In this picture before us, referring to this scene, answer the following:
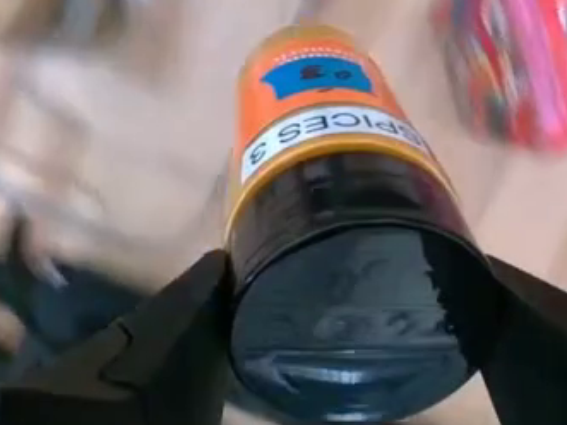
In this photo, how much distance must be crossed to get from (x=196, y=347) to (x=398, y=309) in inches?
1.27

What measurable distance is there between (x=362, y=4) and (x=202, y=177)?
0.134 meters

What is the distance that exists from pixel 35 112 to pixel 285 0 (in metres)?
0.162

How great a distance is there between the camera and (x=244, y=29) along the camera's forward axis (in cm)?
31.0

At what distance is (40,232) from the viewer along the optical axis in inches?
13.59

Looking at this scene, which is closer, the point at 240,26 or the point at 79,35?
the point at 79,35

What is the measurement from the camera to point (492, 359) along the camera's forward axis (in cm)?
9.2

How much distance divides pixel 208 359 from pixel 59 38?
219 millimetres

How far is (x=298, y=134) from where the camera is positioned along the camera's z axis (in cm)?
10.3

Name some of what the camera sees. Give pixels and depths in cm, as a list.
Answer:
- orange spice jar [326, 113]: 10.7 cm

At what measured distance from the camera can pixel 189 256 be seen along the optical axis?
1.109ft

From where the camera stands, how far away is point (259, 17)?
308mm

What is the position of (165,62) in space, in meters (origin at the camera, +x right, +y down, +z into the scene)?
(-0.068, -0.086, 0.318)

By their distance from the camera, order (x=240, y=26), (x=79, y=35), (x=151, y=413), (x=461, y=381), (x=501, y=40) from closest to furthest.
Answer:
1. (x=151, y=413)
2. (x=461, y=381)
3. (x=501, y=40)
4. (x=79, y=35)
5. (x=240, y=26)

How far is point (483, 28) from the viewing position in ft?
0.697

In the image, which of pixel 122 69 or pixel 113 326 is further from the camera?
pixel 122 69

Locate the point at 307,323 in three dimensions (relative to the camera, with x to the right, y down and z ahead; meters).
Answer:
(0.004, 0.018, 0.090)

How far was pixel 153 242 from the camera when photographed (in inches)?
13.34
